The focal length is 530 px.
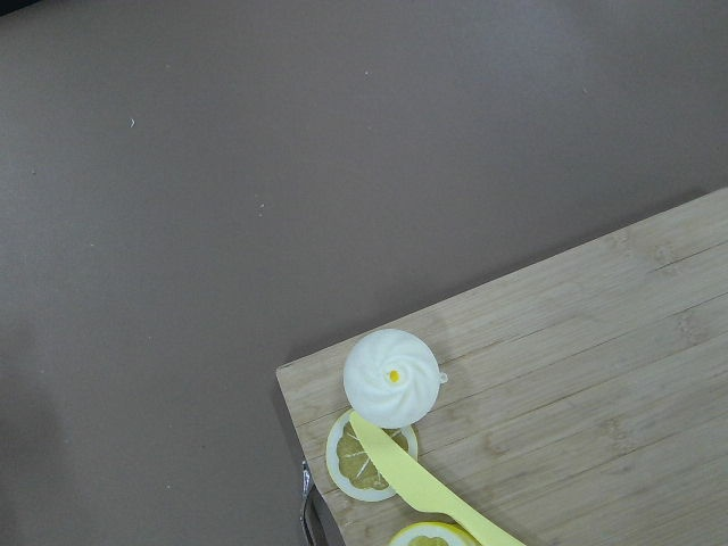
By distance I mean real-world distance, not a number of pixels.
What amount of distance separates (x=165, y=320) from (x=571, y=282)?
0.28m

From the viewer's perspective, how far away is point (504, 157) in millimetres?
382

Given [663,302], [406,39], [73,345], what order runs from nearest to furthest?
1. [663,302]
2. [73,345]
3. [406,39]

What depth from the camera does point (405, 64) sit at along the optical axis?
399 millimetres

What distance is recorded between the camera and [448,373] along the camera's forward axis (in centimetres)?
34.2

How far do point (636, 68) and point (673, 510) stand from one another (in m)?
0.30

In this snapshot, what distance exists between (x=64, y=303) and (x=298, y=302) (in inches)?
6.71

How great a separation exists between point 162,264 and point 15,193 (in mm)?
131

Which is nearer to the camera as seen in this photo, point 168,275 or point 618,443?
point 618,443

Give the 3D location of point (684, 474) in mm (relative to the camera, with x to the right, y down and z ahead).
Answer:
(196, 122, 322)

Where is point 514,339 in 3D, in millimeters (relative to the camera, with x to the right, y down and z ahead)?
(98, 41, 344)

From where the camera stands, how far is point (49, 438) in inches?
14.34

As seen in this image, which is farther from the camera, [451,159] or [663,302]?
[451,159]

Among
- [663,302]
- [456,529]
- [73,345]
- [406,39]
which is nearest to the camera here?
[456,529]

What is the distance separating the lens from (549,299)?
347mm

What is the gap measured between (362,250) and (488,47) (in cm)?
18.2

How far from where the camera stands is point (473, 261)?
36.9 centimetres

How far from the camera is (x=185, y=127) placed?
400 millimetres

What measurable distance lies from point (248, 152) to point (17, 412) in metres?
0.24

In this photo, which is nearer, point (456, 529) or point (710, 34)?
point (456, 529)

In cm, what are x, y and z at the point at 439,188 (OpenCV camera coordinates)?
(5.4, -6.3, 38.0)

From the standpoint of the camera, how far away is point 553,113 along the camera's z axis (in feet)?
1.26

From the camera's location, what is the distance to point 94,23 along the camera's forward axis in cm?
42.1
